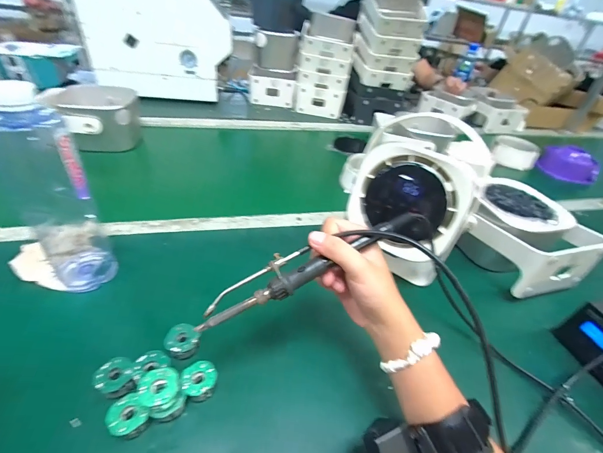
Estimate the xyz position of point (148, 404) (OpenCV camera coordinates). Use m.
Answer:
(-0.128, 0.149, 0.249)

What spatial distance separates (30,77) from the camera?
819mm

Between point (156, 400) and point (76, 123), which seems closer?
point (156, 400)

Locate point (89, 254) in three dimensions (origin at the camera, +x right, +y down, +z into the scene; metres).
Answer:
(-0.285, 0.038, 0.399)

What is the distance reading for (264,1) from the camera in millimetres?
898

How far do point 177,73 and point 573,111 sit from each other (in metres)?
1.501

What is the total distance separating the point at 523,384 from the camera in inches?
13.79

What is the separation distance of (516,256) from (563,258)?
0.058 meters

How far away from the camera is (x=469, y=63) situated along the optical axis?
129.7cm

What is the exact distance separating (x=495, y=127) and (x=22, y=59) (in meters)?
1.460

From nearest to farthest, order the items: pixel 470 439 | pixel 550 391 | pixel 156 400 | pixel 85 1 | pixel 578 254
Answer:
pixel 470 439, pixel 156 400, pixel 550 391, pixel 578 254, pixel 85 1

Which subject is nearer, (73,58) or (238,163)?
(73,58)

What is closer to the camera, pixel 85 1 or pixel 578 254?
pixel 578 254

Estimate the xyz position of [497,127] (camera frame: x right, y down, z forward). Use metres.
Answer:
(0.692, -0.350, 1.051)

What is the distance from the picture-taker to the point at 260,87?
0.941 m

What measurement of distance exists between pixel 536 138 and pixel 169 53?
4.636ft

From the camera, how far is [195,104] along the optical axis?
3.048ft

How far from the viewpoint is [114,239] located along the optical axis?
407mm

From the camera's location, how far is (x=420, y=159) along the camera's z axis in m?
0.375

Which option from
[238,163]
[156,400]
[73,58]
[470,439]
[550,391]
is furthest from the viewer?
[238,163]

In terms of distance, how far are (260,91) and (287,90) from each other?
0.276 feet

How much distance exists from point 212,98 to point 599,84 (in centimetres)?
145.7

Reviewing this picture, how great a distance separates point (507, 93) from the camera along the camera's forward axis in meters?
1.228
